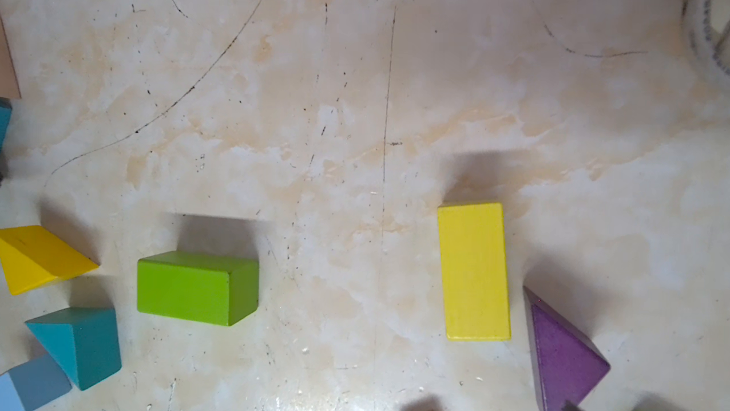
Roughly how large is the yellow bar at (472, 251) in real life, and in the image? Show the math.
Physical size ≈ 5.9 cm
Endpoints: (469, 204), (478, 340)
Size in pixels = √((478 - 469)² + (340 - 204)²) = 136 px
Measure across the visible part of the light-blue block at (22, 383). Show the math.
Physical size ≈ 2.9 cm
Endpoints: (13, 367), (36, 408)
Size in pixels = √((36 - 13)² + (408 - 367)²) = 47 px
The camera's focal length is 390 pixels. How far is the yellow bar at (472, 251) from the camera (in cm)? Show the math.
Depth = focal length × physical size / size in pixels = 390 × 5.9 / 136 = 16.9 cm
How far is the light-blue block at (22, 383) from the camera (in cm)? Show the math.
Depth = focal length × physical size / size in pixels = 390 × 2.9 / 47 = 24.1 cm
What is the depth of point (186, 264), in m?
0.217
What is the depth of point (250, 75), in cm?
22.8
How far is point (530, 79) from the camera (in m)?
0.193
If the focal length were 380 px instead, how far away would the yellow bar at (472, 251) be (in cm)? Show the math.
Depth = focal length × physical size / size in pixels = 380 × 5.9 / 136 = 16.5 cm
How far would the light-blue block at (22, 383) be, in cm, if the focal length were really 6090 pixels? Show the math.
Depth = focal length × physical size / size in pixels = 6090 × 2.9 / 47 = 375.8 cm
